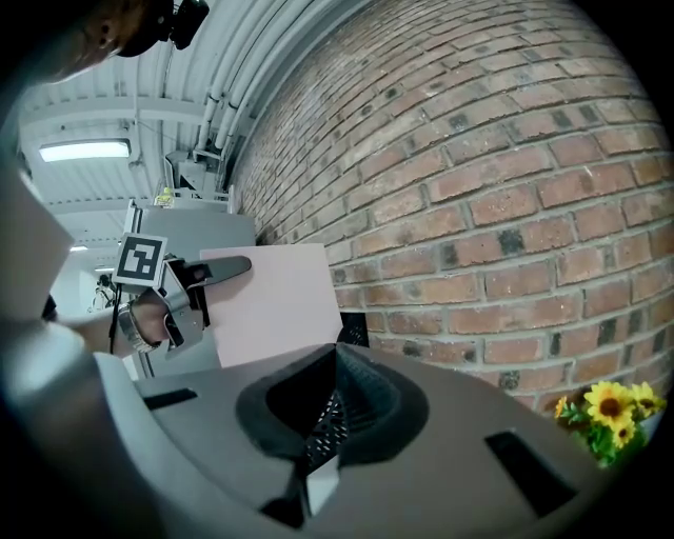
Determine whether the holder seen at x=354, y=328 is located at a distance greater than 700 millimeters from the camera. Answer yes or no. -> no
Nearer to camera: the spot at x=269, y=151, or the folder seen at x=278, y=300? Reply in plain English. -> Out of the spot at x=269, y=151 and the folder seen at x=278, y=300, closest to the camera is the folder seen at x=278, y=300.
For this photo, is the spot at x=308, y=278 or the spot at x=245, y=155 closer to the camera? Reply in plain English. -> In the depth comparison of the spot at x=308, y=278 and the spot at x=245, y=155, the closer one is the spot at x=308, y=278.
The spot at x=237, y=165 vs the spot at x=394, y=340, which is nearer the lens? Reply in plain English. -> Of the spot at x=237, y=165 and the spot at x=394, y=340, the lower depth value goes to the spot at x=394, y=340.
